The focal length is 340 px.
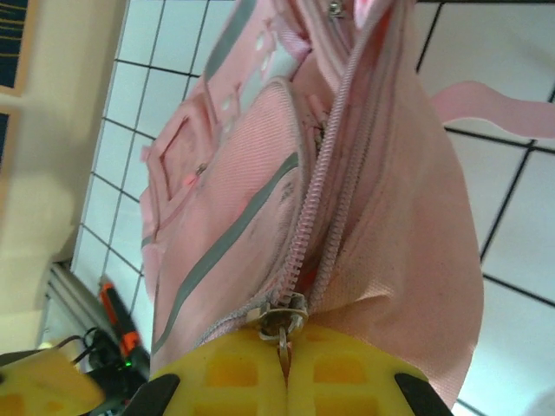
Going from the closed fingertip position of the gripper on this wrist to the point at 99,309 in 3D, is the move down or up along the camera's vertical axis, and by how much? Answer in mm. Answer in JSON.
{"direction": "down", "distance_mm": 134}

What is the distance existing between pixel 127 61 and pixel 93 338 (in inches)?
18.42

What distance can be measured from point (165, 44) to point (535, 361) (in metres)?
0.556

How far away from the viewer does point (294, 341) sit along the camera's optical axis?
75 millimetres

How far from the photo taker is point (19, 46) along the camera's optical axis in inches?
20.88

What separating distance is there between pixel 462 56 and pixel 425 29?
43 millimetres

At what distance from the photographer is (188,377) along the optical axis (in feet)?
0.204

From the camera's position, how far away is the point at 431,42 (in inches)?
11.26

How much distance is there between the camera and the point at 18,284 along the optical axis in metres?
0.666

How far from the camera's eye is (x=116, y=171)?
0.567 meters

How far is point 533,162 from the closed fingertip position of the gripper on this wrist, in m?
0.246

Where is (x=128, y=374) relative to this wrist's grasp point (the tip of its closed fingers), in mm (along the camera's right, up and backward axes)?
(-225, -211, -418)

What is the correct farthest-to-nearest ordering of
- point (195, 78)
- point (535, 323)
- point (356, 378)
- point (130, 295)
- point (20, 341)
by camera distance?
point (20, 341)
point (130, 295)
point (195, 78)
point (535, 323)
point (356, 378)

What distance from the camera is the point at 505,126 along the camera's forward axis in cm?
25.4

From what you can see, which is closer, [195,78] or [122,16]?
[195,78]

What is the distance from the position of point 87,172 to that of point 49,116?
11.1 centimetres

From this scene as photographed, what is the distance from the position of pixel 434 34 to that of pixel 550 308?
229 millimetres

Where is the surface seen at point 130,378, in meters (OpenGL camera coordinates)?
(-0.221, -0.251, -0.510)

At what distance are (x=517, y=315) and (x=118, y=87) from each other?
0.614 meters

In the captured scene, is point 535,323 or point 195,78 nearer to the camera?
point 535,323

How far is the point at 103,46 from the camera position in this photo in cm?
60.7

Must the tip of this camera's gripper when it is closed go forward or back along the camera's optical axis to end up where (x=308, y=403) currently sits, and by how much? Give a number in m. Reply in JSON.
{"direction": "back", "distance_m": 0.038}

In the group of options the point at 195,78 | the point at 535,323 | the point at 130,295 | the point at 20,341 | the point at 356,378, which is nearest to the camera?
the point at 356,378

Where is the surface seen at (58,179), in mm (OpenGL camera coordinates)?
(-415, 60, -644)

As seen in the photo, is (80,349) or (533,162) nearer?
(533,162)

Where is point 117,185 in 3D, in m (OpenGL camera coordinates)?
(-0.264, 0.043, -0.564)

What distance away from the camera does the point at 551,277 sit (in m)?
0.236
